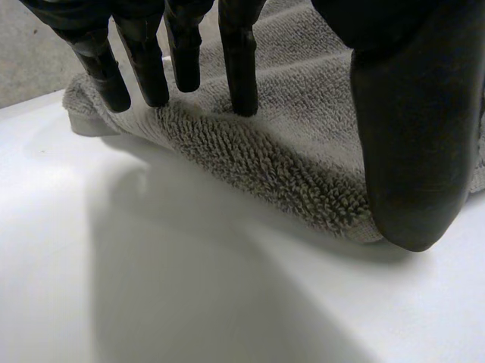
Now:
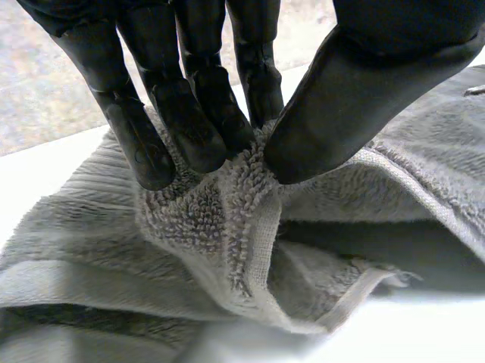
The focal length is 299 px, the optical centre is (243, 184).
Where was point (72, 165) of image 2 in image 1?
[11, 134]
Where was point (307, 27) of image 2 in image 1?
out of view
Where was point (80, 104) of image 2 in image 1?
[27, 64]
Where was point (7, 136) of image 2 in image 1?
out of view
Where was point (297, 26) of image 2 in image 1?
out of view
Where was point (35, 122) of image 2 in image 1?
out of view
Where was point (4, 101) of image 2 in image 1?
out of view
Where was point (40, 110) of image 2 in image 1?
out of view
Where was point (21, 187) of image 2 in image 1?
out of view
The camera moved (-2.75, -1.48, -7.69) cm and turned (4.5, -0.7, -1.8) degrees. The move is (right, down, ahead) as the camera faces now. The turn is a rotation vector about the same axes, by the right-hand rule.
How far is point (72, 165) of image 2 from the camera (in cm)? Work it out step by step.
Same point in image 1: (11, 134)
Lens distortion: small
With the camera's turn undone = (11, 134) rotated by (-4.5, 0.7, 1.8) degrees = (21, 151)
Shift in x = 21 - 72 = -51 px
Pixels from centre = 21 - 243 = -222 px
Depth = (focal length * move right - pixels from centre * move ahead) / shift = (299 * (-2.75) - (-222) * (-7.69)) / (-51) = (-822.25 - 1707.18) / (-51) = -2529.43 / (-51) = 49.6 cm
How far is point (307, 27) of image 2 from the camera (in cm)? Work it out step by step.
Same point in image 1: out of view, so can't triangulate
Depth: about 81.2 cm
